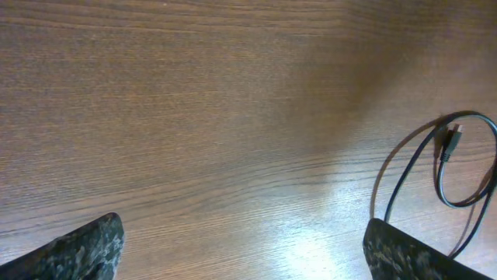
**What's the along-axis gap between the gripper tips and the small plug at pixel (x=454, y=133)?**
approximately 9.1 in

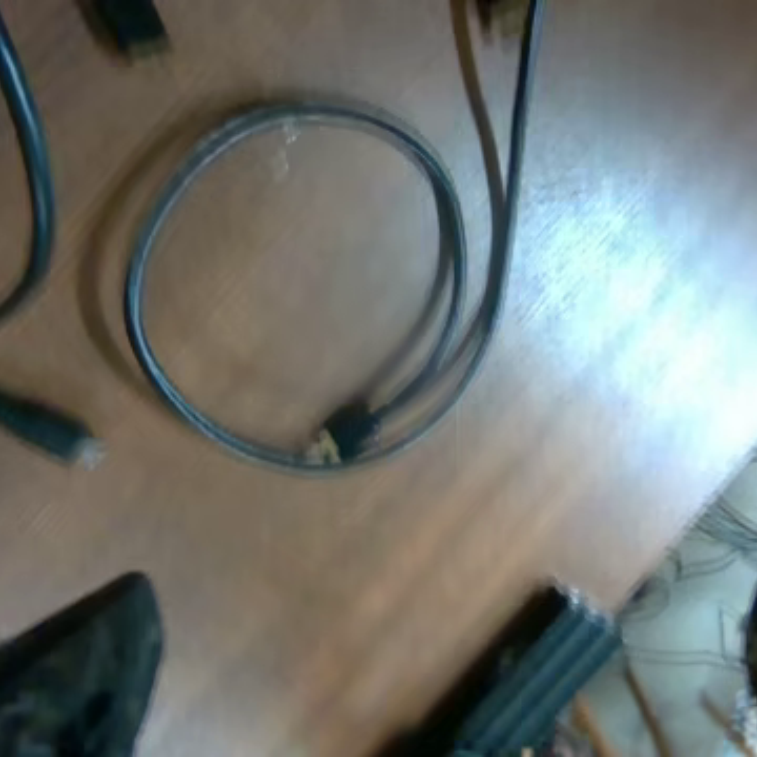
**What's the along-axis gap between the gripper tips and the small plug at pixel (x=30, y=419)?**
approximately 5.5 in

